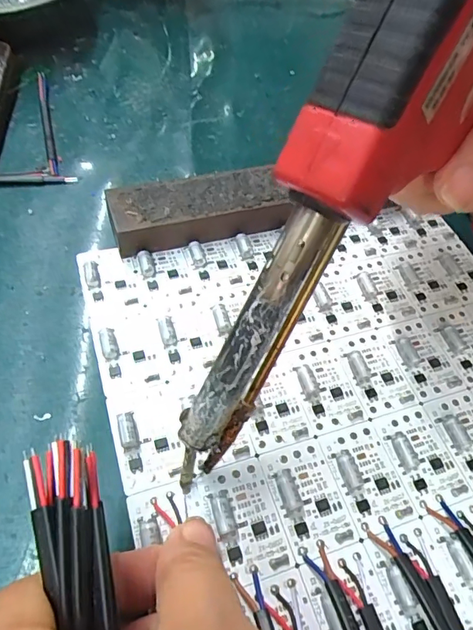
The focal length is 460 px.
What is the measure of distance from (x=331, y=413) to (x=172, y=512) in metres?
0.07

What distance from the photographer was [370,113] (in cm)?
11.5

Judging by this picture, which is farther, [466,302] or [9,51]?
[9,51]

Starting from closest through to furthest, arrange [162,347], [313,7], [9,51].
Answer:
[162,347] < [9,51] < [313,7]

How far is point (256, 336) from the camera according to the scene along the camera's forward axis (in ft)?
0.46

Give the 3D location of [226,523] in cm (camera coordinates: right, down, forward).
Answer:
(-0.4, 7.2, 15.8)

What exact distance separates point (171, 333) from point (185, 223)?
0.06 metres

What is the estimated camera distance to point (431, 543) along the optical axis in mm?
168

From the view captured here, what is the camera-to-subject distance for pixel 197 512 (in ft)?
0.55

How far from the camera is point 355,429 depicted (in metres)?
0.19

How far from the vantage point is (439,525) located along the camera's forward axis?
0.17 meters

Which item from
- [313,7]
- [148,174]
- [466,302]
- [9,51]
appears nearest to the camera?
[466,302]

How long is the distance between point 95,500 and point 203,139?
237 millimetres

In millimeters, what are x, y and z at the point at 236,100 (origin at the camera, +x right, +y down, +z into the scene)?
(0, -147, 316)

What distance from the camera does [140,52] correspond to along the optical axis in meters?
0.34

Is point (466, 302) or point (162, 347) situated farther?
point (466, 302)

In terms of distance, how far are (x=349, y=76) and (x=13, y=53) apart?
281mm

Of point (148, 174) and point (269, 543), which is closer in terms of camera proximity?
point (269, 543)

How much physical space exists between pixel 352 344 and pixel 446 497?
72mm

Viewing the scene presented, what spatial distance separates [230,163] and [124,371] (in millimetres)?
152

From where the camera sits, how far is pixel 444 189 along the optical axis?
0.15m

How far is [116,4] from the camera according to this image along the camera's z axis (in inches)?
15.00

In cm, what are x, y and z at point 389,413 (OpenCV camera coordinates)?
(6.5, 4.2, 19.6)
